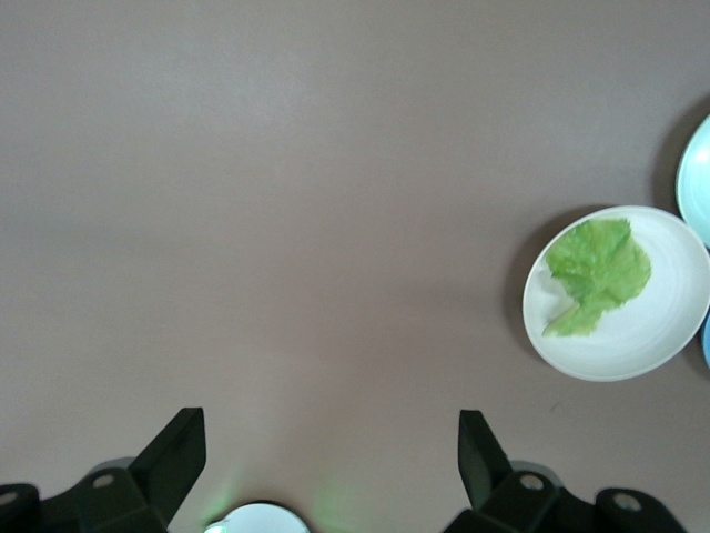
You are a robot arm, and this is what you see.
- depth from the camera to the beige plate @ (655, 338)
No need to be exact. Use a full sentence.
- In this image, the depth of the beige plate @ (655, 338) is roughly 55 centimetres.
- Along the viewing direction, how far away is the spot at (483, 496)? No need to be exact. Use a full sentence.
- The spot at (483, 496) appears at a camera distance of 12 centimetres.
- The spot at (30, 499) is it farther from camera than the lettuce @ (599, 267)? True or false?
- false
